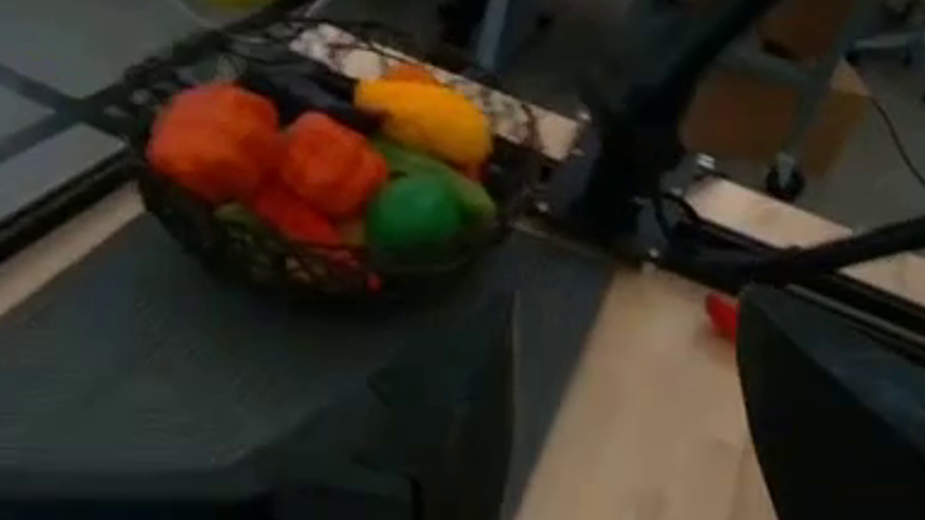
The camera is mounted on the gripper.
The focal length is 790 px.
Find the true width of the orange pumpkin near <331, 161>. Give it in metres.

0.068 metres

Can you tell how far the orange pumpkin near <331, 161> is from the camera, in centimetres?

52.1 centimetres

